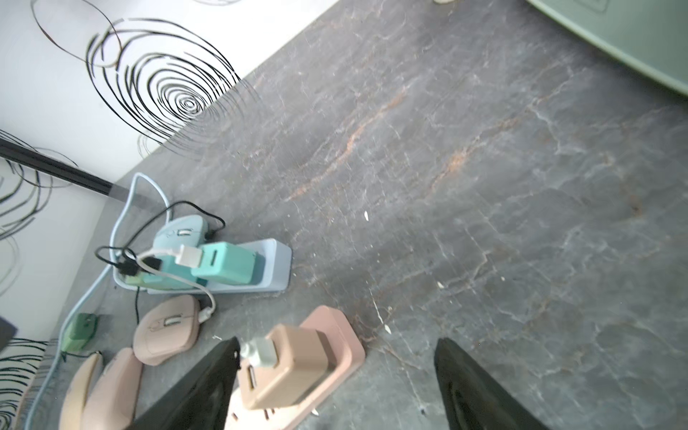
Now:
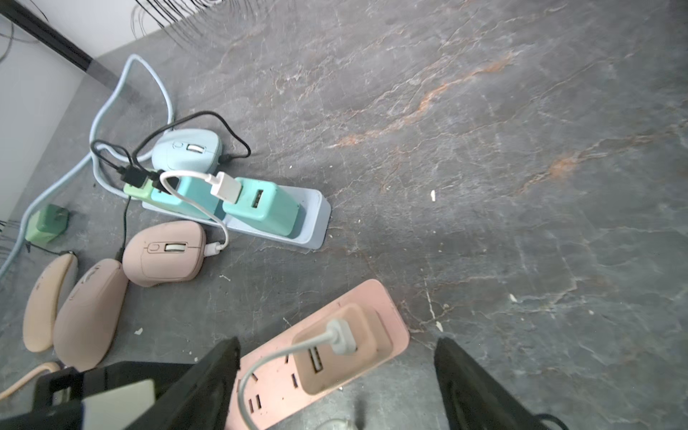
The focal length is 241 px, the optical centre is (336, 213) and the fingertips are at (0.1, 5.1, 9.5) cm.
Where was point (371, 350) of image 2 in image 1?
[288, 359]
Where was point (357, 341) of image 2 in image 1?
[277, 354]
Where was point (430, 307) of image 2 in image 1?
[378, 313]
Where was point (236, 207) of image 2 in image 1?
[199, 270]
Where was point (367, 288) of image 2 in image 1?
[317, 313]
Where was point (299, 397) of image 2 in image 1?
[271, 427]
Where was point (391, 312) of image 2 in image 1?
[333, 327]
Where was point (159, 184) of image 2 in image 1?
[144, 267]
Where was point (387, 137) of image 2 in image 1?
[327, 179]
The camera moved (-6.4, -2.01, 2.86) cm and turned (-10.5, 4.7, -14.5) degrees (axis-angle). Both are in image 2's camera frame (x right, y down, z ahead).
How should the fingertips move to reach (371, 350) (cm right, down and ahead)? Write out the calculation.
In image 1: (288, 359)
Lens distortion: small
With the camera's turn undone = (288, 359) rotated by (10.5, -4.7, 14.5) degrees = (244, 290)
Parallax in x = 244 - 371 = -127 px
Pixels from centre = 244 - 336 = -92 px
Depth = (focal length × move right - pixels from centre × move ahead) / parallax = (241 × (-6.4) - (-92) × 2.86) / (-127) = (-1542.4 - (-263.12)) / (-127) = -1279.28 / (-127) = 10.1 cm
Right of the camera ≈ 1.4 cm
Down from the camera ≈ 5.3 cm
From the fingertips = (right, down, depth) - fingertips = (1.4, 5.3, 10.1) - (0.1, 5.1, 9.5) = (1.3, 0.2, 0.6) cm
Would the fingertips close on that exact spot? yes
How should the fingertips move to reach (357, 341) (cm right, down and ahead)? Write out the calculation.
In image 1: (277, 354)
Lens distortion: small
With the camera's turn undone = (277, 354) rotated by (10.5, -4.7, 14.5) degrees = (235, 283)
Parallax in x = 235 - 357 = -122 px
Pixels from centre = 235 - 336 = -101 px
Depth = (focal length × move right - pixels from centre × move ahead) / parallax = (241 × (-6.4) - (-101) × 2.86) / (-122) = (-1542.4 - (-288.86)) / (-122) = -1253.54 / (-122) = 10.3 cm
Right of the camera ≈ 0.9 cm
Down from the camera ≈ 5.0 cm
From the fingertips = (right, down, depth) - fingertips = (0.9, 5.0, 10.3) - (0.1, 5.1, 9.5) = (0.8, -0.1, 0.8) cm
Would the fingertips close on that exact spot? maybe
